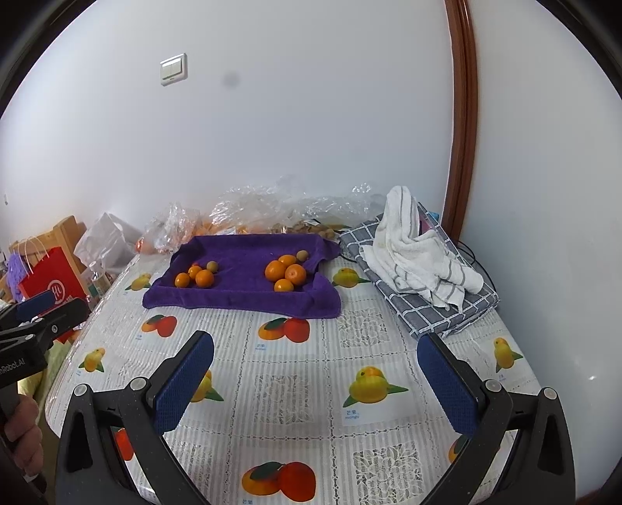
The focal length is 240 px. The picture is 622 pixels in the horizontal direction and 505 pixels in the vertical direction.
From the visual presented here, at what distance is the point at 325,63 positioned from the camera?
44.2cm

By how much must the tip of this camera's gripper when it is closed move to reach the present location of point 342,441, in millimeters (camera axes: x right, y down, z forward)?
(30, 171, 94)

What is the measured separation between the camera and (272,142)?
0.562 meters

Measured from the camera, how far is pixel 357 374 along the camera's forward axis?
303 mm

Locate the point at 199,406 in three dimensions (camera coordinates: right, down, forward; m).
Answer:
(-0.157, 0.192, 0.255)

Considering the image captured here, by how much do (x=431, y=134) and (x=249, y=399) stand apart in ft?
2.391

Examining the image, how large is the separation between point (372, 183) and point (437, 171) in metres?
0.206

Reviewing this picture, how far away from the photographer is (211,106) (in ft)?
1.618

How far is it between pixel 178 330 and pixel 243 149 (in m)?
0.475

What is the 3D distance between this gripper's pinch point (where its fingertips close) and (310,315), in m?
0.268

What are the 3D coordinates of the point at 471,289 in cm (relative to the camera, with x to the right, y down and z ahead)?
(28.4, 4.6, 36.8)

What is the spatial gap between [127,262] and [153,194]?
0.250 m

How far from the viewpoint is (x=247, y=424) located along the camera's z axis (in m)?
0.241

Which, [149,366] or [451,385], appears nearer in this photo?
[451,385]

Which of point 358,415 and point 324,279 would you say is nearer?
point 358,415

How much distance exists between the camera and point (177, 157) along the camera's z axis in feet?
1.861

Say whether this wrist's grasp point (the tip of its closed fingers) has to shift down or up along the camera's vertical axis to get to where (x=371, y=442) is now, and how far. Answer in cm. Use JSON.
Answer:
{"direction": "down", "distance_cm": 17.2}

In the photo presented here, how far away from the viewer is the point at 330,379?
0.298 m

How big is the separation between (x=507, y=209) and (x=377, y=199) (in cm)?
32.8

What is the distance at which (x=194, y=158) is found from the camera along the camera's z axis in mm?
573

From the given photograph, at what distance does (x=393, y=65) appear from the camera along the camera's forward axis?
433 mm

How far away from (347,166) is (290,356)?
1.624 ft

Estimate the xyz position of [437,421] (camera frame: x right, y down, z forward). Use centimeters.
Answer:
(15.4, 19.9, 22.6)

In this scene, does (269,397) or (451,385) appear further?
(269,397)

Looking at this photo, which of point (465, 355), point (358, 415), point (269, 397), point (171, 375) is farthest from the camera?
point (465, 355)

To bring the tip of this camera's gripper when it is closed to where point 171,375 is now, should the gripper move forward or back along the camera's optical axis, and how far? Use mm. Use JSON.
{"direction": "back", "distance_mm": 58}

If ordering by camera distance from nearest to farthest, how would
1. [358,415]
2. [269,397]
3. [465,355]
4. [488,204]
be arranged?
[358,415]
[269,397]
[465,355]
[488,204]
